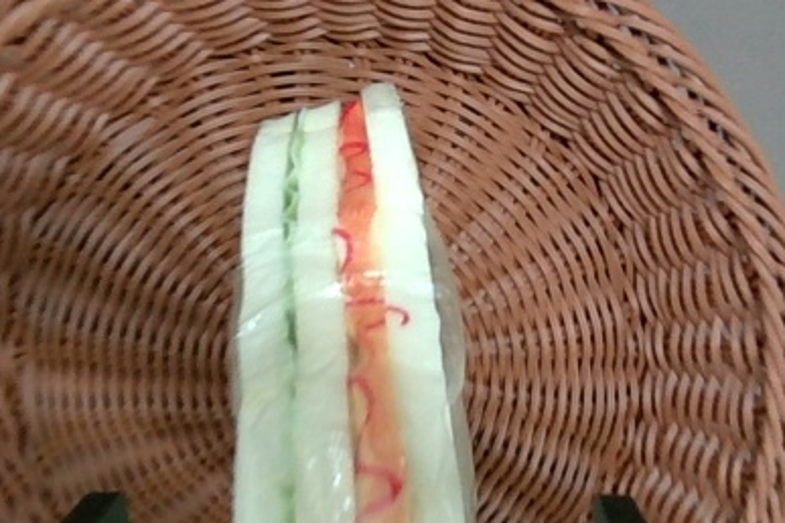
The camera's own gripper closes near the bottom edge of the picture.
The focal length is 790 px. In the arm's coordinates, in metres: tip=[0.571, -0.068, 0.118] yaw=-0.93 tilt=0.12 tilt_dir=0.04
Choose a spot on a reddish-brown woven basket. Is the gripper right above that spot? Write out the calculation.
Reddish-brown woven basket: at (21, 341)
Where the gripper would land: (367, 507)
Gap right in the image ≈ -0.117 m
Gap up in the image ≈ 0.017 m
Image right, in the arm's axes = (cos(yaw), sin(yaw)) = (cos(-0.93), sin(-0.93)) = (0.598, -0.802)
Image up, in the arm's axes = (-sin(yaw), cos(yaw)) = (0.802, 0.598)
Move = gap right × image right + gap up × image up = -0.117 × (0.598, -0.802) + 0.017 × (0.802, 0.598) = (-0.056, 0.104) m
Target = tip + move = (0.571, -0.068) + (-0.056, 0.104) = (0.515, 0.036) m
Length of the move = √((-0.056)² + 0.104²) = 0.118 m
Lined up (within 0.02 m)? 0.118 ≥ 0.02, so no
